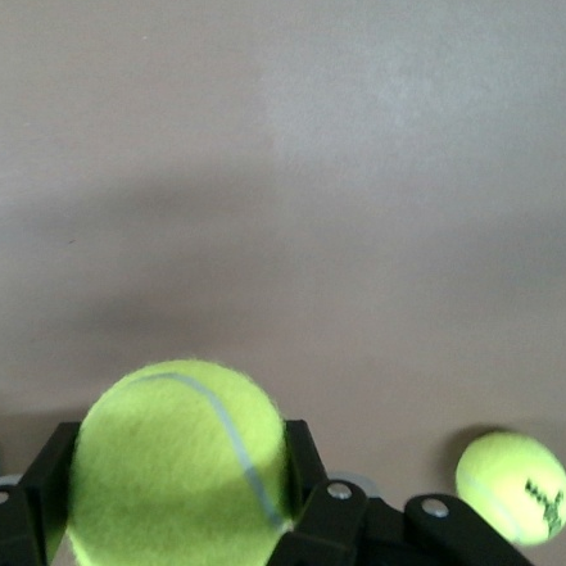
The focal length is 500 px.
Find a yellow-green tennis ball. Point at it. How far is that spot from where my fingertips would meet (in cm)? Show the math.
Where the fingertips would meet: pixel (181, 440), depth ≈ 16.4 cm
Yellow-green tennis ball: pixel (179, 476), depth ≈ 11.8 cm
Forward = object depth - fingertip depth = 11.8 - 16.4 = -4.6 cm
Right of the fingertips ≈ 0.2 cm
Down from the fingertips ≈ -0.8 cm
Distance = √(forward² + right² + down²) = √((-4.6)² + 0.2² + (-0.8)²) = 4.7 cm
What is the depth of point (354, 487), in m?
0.11
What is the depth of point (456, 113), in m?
0.32
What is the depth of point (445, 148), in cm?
32.8
